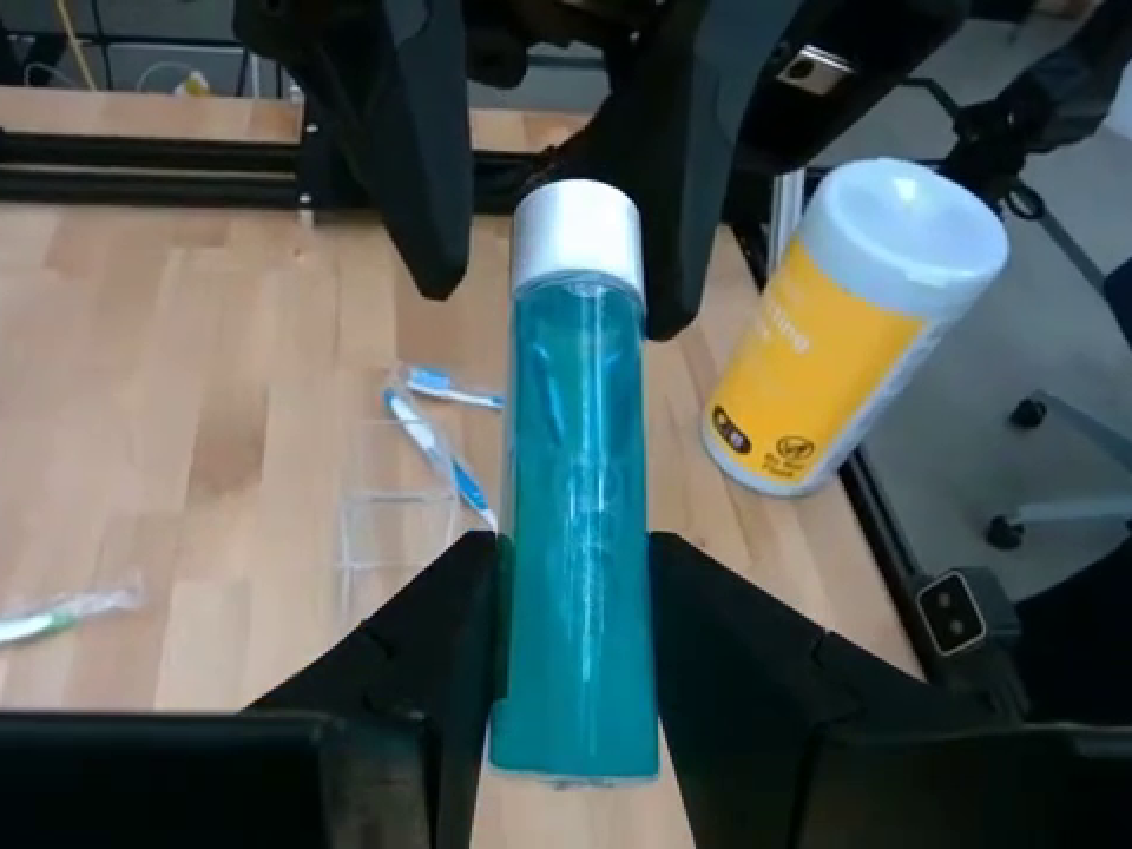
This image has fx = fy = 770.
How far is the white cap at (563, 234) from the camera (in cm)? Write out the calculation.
Real size ≈ 2.0 cm
Opposite edges: (515, 229), (640, 243)
Apparent size = √((640 − 515)² + (243 − 229)²) = 126 px
Distance = focal length × real size / apparent size = 770 × 2.0 / 126 = 12.2 cm
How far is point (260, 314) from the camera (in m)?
0.61
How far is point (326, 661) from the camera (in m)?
0.07
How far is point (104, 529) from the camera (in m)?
0.48
